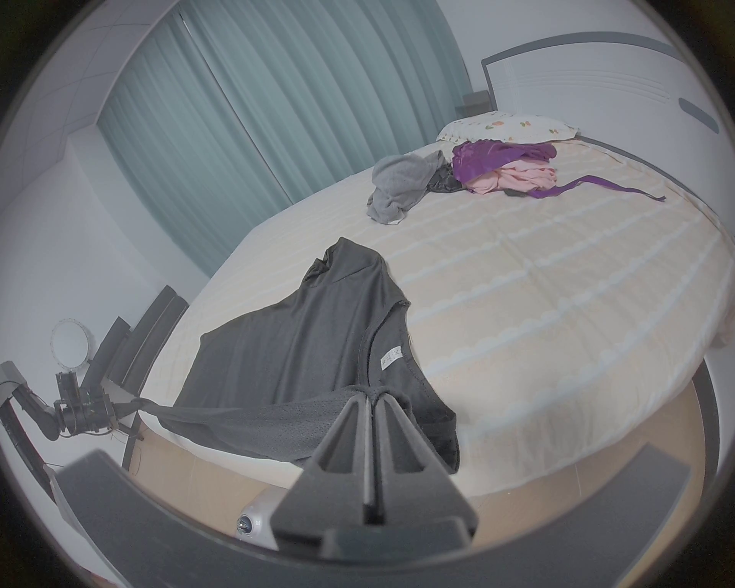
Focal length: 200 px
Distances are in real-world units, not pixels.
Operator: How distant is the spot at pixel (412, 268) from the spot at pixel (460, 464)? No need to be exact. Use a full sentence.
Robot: In the real scene, the spot at pixel (460, 464) and the spot at pixel (412, 268) are separated by 0.28 metres, point to point.
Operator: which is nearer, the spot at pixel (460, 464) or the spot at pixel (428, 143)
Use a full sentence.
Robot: Of the spot at pixel (460, 464) and the spot at pixel (428, 143), the camera is closer to the spot at pixel (460, 464).
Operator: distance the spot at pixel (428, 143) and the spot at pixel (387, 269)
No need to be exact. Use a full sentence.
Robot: The distance from the spot at pixel (428, 143) to the spot at pixel (387, 269) is 1.57 metres.
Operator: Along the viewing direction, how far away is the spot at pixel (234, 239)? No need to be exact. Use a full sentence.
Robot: Measured from the camera, the spot at pixel (234, 239) is 1.87 metres away.
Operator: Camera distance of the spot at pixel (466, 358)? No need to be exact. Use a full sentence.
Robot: The z-distance from the camera to the spot at pixel (466, 358) is 0.20 metres.
